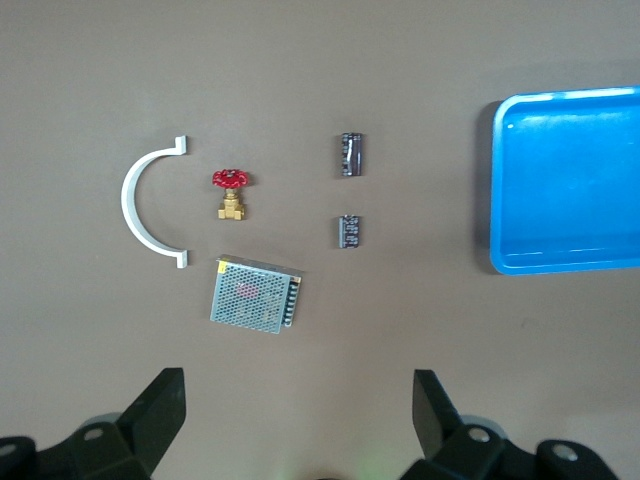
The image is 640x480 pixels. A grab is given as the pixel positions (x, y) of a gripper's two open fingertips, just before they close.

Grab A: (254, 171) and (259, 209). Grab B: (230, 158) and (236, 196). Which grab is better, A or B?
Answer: B

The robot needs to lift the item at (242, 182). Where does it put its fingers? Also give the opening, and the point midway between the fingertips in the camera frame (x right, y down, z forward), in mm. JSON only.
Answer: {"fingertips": [[232, 163], [233, 193]], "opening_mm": 45, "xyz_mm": [-135, -99, 583]}

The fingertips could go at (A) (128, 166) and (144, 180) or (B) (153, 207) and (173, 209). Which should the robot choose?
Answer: A

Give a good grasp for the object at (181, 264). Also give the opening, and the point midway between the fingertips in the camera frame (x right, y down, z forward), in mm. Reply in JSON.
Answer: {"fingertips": [[119, 199], [140, 200]], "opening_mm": 32, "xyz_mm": [-298, -69, 596]}

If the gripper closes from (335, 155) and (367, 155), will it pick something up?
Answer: Yes

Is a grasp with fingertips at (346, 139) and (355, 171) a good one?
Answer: No

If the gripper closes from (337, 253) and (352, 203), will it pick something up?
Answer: Yes

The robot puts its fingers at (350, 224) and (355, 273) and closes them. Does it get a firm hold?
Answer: No

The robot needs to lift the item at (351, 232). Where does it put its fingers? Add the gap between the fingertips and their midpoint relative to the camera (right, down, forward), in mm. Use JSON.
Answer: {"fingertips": [[333, 230], [363, 229]], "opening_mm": 47, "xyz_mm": [39, -22, 603]}

